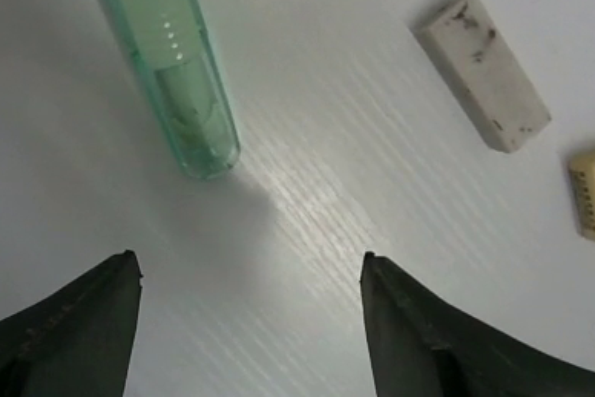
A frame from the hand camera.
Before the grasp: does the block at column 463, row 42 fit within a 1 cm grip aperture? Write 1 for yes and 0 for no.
0
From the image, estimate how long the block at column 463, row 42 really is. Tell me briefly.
Around 5.4 cm long.
